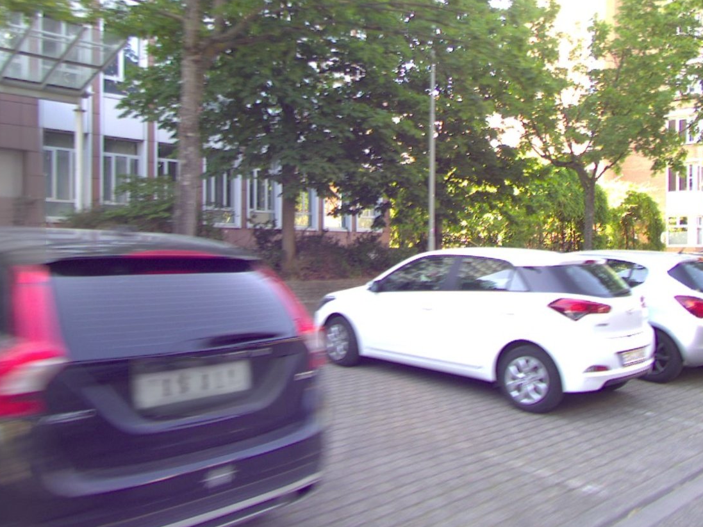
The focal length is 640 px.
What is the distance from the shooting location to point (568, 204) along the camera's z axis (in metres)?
31.7

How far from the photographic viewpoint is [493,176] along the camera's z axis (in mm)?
20161

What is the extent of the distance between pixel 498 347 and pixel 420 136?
1114cm

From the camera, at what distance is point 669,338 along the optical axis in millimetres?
7464

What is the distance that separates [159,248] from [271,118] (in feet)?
39.0

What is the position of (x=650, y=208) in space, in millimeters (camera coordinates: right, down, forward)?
(18583, -3307, 40527)

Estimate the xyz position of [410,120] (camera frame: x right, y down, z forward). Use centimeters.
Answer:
(146, -345, 1595)

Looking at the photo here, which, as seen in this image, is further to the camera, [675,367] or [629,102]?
[629,102]

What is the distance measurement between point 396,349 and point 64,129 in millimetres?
16206

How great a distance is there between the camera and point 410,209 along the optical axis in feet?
77.3

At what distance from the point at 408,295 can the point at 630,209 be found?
39.7 metres

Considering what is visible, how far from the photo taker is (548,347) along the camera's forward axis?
586 centimetres

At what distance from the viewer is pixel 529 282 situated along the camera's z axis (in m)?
6.18

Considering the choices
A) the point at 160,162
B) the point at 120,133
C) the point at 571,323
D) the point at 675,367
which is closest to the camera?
the point at 571,323

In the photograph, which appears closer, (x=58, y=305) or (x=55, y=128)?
(x=58, y=305)

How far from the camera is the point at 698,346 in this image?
7286mm

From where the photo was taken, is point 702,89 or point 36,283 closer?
point 36,283

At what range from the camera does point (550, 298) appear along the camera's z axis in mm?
5953

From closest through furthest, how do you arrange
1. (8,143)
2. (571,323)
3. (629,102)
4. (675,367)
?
(571,323), (675,367), (629,102), (8,143)

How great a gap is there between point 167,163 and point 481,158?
10668mm

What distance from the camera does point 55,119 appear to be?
19120mm

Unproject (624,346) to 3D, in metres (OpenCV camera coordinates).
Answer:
(2.47, 0.73, 5.91)

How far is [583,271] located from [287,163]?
28.0 ft
